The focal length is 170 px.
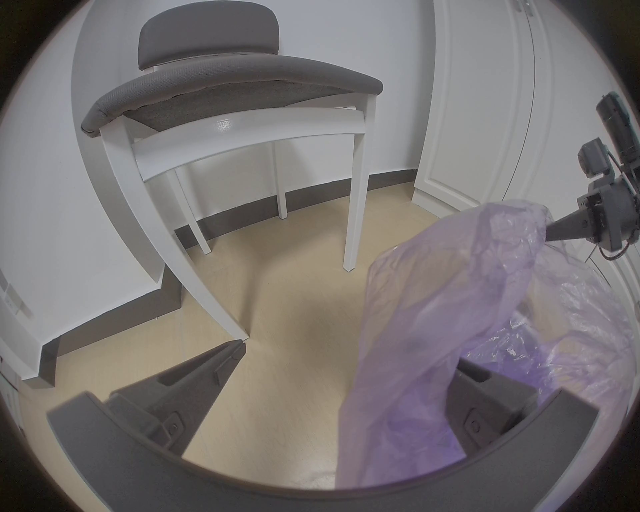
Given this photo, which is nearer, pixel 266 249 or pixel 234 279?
pixel 234 279

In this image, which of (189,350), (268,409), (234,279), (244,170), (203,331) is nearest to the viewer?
(268,409)

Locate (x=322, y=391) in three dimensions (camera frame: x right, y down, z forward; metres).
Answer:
(0.005, 0.253, 0.274)

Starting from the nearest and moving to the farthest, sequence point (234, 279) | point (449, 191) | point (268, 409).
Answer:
point (268, 409) < point (234, 279) < point (449, 191)

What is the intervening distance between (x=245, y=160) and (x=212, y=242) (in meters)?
0.327

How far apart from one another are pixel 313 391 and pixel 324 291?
238 millimetres

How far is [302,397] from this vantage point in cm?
26.6

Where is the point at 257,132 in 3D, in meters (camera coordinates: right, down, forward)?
(-0.068, -0.137, 0.158)

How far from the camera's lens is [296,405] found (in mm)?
255

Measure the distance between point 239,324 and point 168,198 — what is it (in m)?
0.489

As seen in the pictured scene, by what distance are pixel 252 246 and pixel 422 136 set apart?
119.1 cm

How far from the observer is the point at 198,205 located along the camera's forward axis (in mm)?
521

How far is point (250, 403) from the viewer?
0.827 feet

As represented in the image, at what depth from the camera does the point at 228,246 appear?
0.580 meters

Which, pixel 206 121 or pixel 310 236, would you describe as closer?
pixel 206 121

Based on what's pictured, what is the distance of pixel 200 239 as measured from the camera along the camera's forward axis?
1.663ft

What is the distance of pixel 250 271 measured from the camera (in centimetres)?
49.5

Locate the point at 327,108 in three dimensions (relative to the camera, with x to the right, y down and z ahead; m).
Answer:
(0.011, -0.204, 0.191)

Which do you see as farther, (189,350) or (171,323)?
(171,323)

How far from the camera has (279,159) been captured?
53.1 centimetres

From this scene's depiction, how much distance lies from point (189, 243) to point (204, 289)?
19.59 inches

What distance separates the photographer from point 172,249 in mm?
161

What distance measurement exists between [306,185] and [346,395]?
729mm
